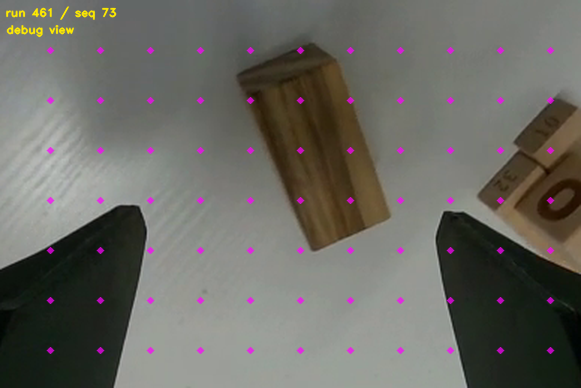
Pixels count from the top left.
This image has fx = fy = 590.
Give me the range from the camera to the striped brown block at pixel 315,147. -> Roughly 7.2 in
